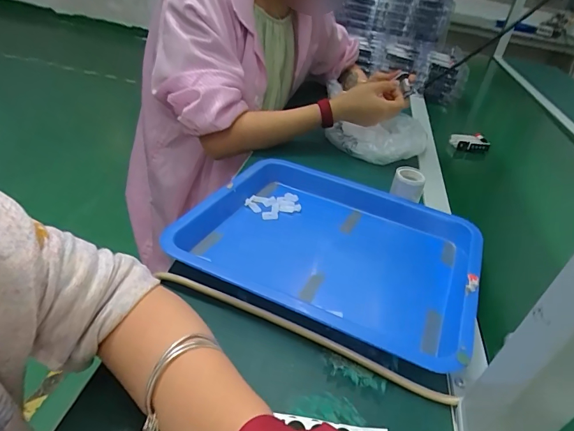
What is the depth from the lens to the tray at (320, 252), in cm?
45.2
